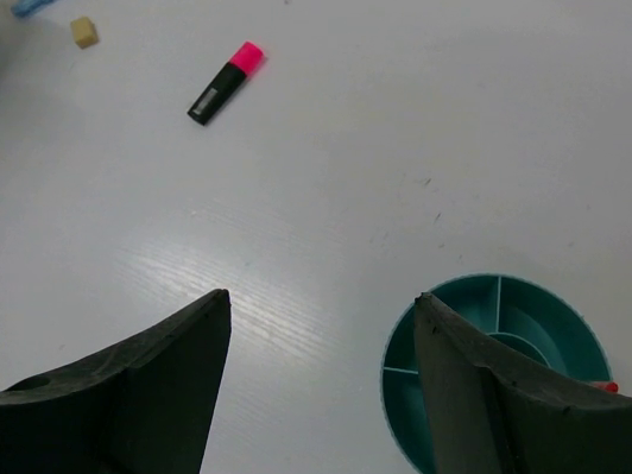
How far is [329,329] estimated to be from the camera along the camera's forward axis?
41.6cm

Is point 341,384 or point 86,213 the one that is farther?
point 86,213

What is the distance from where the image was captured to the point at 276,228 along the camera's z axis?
455 mm

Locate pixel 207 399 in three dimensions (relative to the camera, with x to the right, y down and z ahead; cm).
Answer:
(-2.9, 4.3, 12.5)

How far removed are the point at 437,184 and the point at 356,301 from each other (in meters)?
0.14

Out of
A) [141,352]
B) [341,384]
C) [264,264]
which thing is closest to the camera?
[141,352]

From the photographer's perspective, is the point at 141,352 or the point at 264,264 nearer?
the point at 141,352

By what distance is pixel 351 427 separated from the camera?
0.39m

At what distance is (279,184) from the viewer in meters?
0.47

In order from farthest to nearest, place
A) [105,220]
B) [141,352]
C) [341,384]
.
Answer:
1. [105,220]
2. [341,384]
3. [141,352]

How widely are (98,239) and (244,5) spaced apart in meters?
0.31

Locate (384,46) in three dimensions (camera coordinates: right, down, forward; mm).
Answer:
(74, -206, 502)

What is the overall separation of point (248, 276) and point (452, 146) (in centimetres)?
23.4

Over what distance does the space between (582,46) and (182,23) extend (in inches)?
17.49

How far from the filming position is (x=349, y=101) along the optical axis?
48.7cm

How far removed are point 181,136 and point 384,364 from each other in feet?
1.09

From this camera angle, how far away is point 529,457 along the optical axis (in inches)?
2.28

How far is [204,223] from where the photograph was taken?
46.8 centimetres

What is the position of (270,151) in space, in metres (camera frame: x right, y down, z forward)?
(-0.046, -0.088, 0.483)

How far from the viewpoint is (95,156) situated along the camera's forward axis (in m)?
0.51

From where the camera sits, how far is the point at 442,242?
425mm

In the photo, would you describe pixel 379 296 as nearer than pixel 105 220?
Yes

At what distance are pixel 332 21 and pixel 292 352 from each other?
14.26 inches
